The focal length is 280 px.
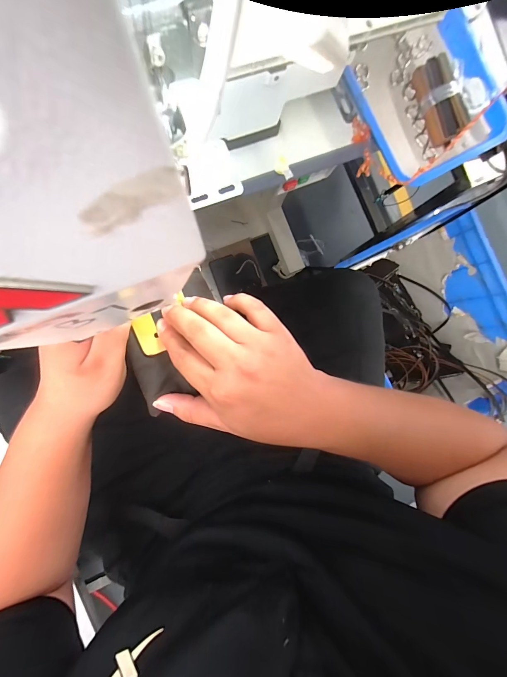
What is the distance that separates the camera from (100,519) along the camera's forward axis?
39.4 cm

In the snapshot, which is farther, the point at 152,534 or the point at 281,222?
the point at 281,222

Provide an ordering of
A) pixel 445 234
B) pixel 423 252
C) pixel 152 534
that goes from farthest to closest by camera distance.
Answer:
pixel 423 252 > pixel 445 234 > pixel 152 534

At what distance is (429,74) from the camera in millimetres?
418

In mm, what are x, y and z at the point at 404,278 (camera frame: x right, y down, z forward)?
(624, -246, 1171)

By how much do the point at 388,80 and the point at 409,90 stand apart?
36mm

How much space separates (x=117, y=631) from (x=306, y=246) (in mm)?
1134

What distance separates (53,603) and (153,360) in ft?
0.885

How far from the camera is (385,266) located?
1.179m

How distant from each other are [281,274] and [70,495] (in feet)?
3.142

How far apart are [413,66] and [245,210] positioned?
2.113ft

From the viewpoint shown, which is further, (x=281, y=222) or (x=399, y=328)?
(x=399, y=328)

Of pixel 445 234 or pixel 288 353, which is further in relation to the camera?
pixel 445 234

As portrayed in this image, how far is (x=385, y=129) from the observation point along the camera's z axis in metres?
0.441

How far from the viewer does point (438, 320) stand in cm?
110.0

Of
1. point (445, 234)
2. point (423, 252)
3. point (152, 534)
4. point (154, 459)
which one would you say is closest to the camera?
point (152, 534)

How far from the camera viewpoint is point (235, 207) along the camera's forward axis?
1.004 m

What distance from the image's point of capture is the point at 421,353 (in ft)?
3.459

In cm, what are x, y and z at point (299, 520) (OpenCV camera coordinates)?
(4.9, 19.3, 30.2)

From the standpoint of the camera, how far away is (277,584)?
231mm

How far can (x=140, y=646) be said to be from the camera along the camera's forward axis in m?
0.212

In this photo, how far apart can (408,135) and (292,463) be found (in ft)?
1.726

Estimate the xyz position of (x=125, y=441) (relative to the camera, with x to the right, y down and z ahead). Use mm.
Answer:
(-196, 158, 434)
